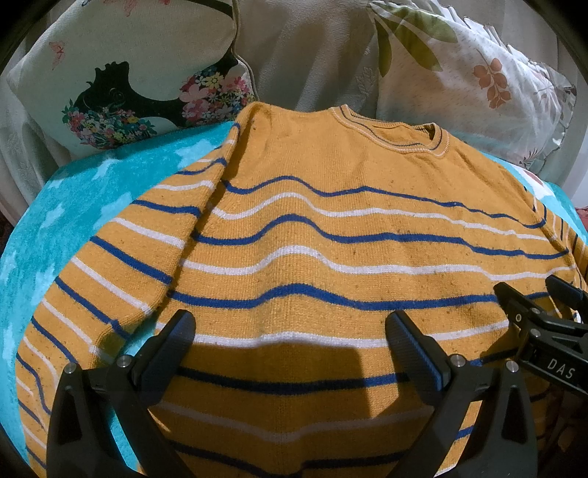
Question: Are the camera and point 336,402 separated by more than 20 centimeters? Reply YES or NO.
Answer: NO

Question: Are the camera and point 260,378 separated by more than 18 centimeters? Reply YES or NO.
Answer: NO

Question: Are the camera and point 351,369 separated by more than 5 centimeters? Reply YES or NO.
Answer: YES

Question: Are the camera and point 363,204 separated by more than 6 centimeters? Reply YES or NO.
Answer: YES

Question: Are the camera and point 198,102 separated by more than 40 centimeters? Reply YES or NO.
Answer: NO

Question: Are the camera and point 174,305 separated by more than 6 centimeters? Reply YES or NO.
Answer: YES

